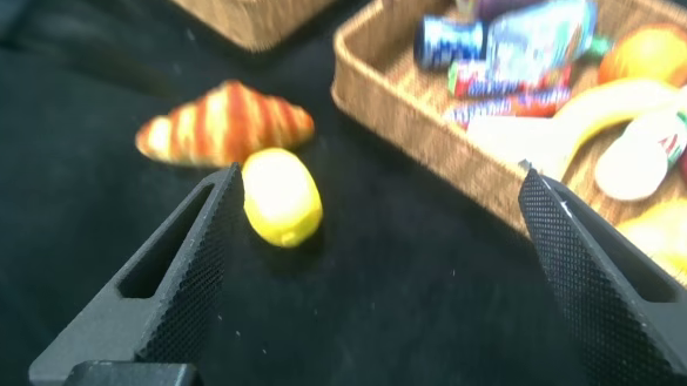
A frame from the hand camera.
Q1. So which is further, the point at (304, 181) or the point at (348, 93)?
A1. The more distant is the point at (348, 93).

Q2. Calculate the distance from the point at (608, 102) to the point at (348, 93).
A2. About 0.252m.

Q3. For this image, determine the depth of the point at (608, 102).
A3. It's 0.359m away.

Q4. please estimate depth for the point at (457, 194)
A4. Maybe 0.363m.

